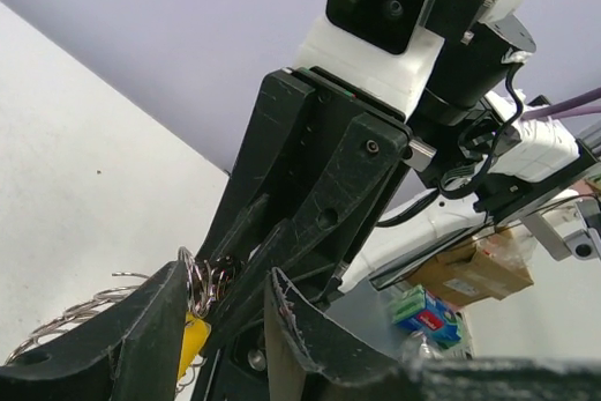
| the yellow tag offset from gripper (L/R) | Left: 12 mm |
